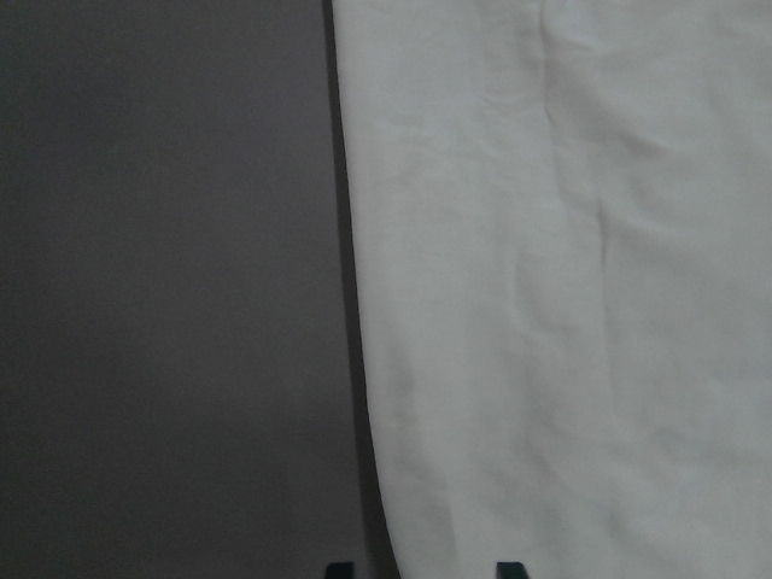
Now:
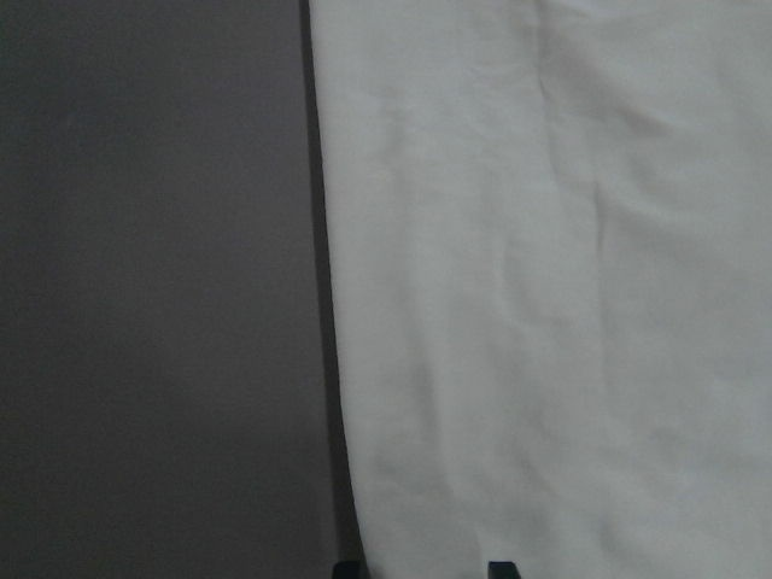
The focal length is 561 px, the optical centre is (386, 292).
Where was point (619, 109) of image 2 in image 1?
[619, 133]
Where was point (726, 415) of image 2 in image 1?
[723, 414]
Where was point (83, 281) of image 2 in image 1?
[134, 296]
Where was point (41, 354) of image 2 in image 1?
[97, 362]
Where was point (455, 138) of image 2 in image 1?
[469, 161]
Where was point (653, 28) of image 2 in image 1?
[649, 58]
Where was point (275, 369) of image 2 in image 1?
[308, 375]
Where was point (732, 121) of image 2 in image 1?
[724, 143]
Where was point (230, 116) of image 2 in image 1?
[265, 144]
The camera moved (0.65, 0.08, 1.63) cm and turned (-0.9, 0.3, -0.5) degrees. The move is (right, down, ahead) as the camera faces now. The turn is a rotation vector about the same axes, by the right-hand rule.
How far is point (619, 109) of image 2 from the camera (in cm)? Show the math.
In image 1: (619, 133)
Lens distortion: small
With the camera's turn undone = (619, 133) rotated by (0.9, -0.3, 0.5) degrees = (618, 126)
Parallax in y = 126 - 109 = 17 px
Pixels from centre = 126 - 292 = -166 px
Depth = (focal length * move down - pixels from centre * move ahead) / parallax = (561 * 0.08 - (-166) * 1.63) / 17 = (44.88 - (-270.58)) / 17 = 315.46 / 17 = 18.6 cm
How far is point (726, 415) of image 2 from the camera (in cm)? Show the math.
In image 1: (723, 414)
Lens distortion: small
With the camera's turn undone = (723, 414) rotated by (0.9, -0.3, 0.5) degrees = (717, 407)
Parallax in x = 717 - 726 = -9 px, too small to triangulate
Estimated depth: about 18.0 cm
